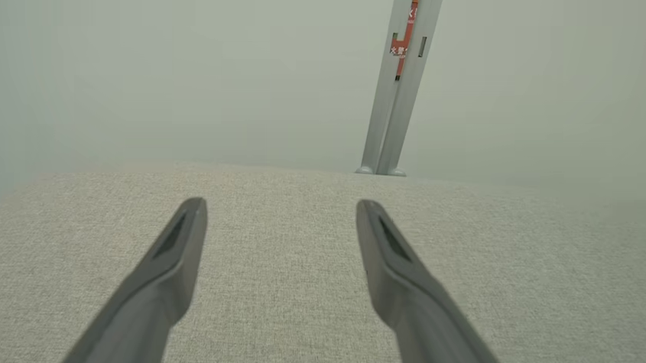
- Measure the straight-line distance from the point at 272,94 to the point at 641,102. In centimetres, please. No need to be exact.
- 71 centimetres or so.
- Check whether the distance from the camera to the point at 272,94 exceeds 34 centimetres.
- yep
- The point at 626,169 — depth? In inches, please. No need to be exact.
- It's about 34 inches away.
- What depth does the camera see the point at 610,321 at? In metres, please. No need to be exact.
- Its depth is about 0.29 metres.
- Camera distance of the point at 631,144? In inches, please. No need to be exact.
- It's 33 inches away.
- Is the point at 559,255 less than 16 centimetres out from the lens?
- nope
